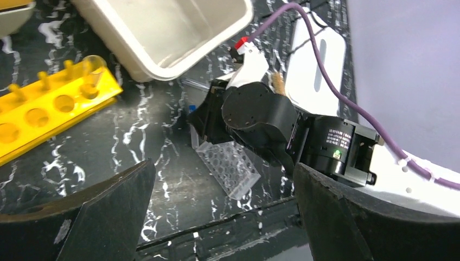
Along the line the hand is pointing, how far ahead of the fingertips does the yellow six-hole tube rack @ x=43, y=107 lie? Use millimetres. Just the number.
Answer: 113
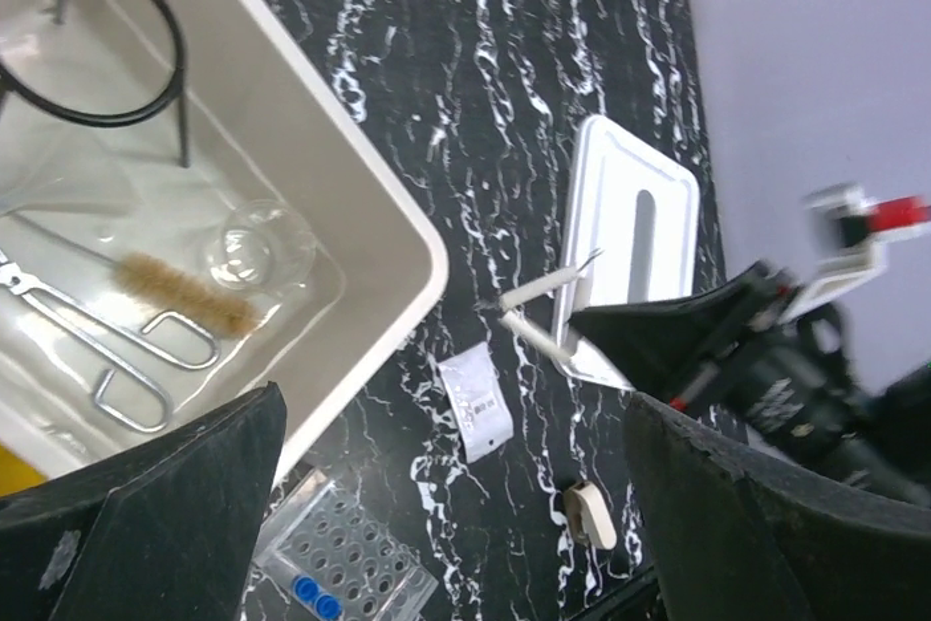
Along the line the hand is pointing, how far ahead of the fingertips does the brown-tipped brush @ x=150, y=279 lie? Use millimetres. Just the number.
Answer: 177
